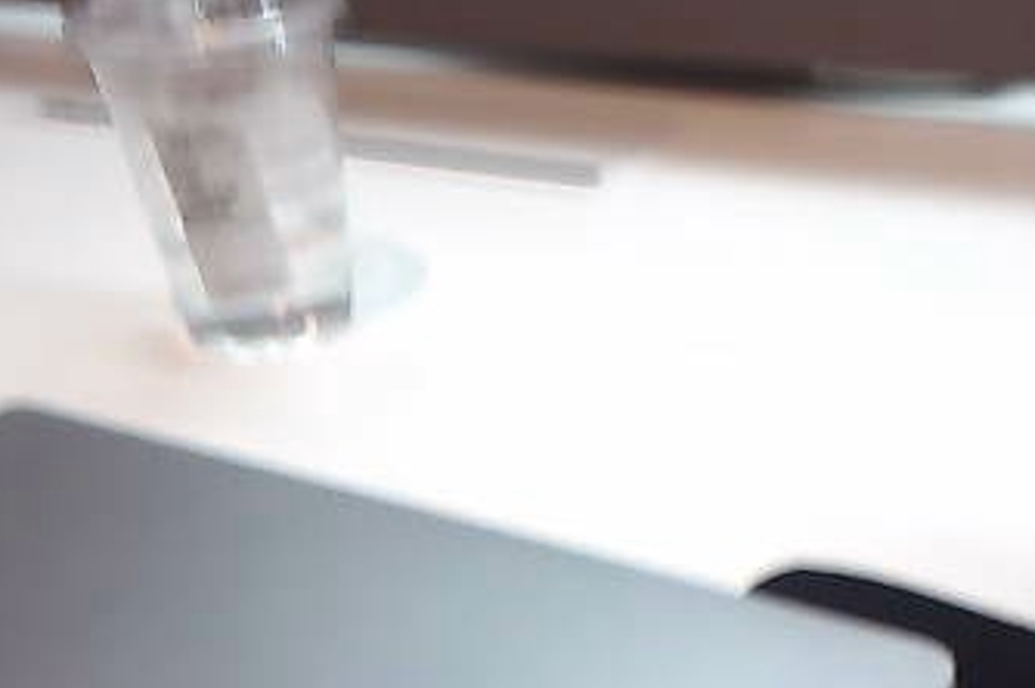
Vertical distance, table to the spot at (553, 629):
2.1 cm
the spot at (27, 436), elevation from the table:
2.0 cm
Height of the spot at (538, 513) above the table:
0.0 cm
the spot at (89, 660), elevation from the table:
1.9 cm
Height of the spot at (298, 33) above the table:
11.4 cm
